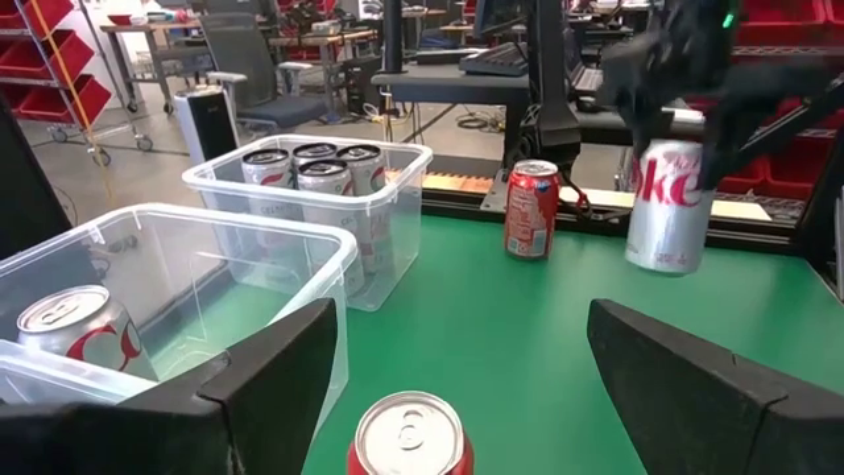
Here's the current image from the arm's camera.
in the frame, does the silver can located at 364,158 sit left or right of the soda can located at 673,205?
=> Left
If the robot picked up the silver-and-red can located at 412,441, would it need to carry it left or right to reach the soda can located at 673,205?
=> Right
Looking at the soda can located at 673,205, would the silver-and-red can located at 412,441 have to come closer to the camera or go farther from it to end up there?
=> Farther
